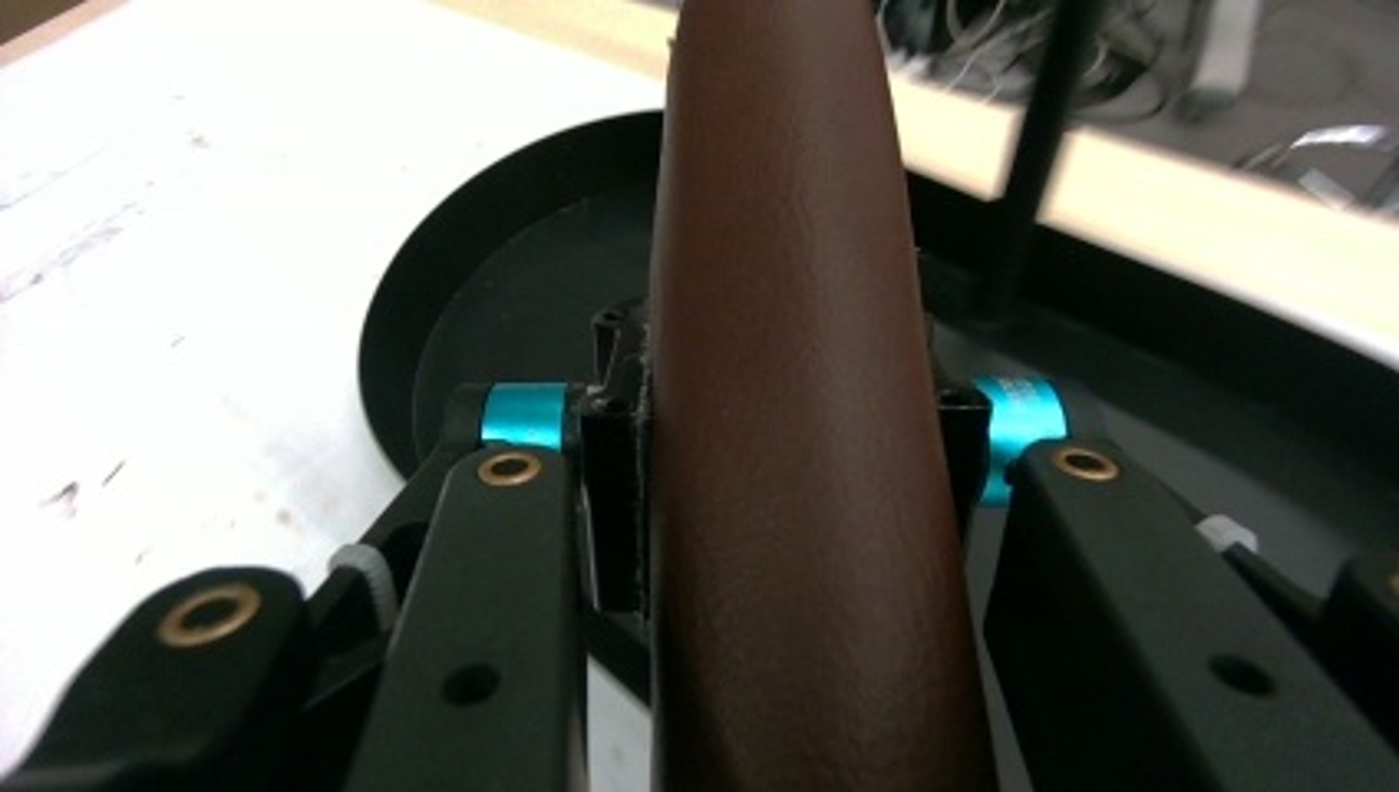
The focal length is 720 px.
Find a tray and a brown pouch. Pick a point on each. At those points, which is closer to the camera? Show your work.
Tray: pixel (480, 298), depth ~ 23.3 cm
Brown pouch: pixel (793, 364), depth ~ 7.6 cm
Depths: 7.6 < 23.3
Answer: brown pouch
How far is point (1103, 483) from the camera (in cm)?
7.2
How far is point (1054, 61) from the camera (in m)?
0.140
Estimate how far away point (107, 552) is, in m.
0.199
